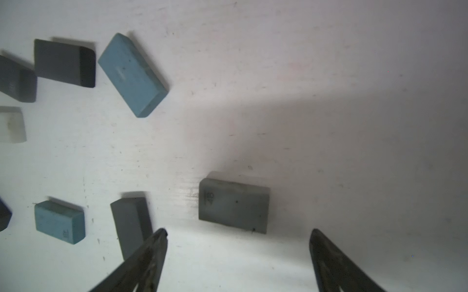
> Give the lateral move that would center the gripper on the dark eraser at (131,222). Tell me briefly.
About 7.8 centimetres to the left.
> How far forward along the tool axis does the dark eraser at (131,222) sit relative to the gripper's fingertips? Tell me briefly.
2.1 centimetres from the fingertips.
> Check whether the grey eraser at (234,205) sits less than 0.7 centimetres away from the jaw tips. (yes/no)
no
